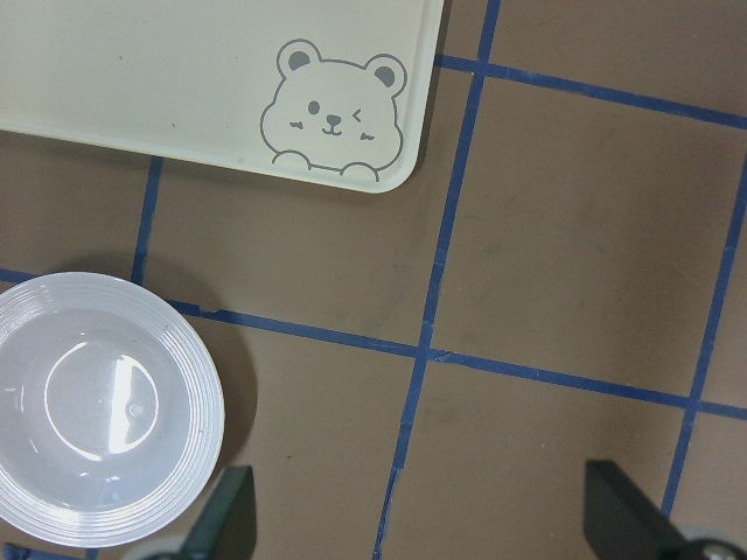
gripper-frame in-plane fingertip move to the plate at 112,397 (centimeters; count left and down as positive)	[+23.2, +6.6]
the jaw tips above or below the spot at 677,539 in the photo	above
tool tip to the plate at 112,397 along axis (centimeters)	28.5
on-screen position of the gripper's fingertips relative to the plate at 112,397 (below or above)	below
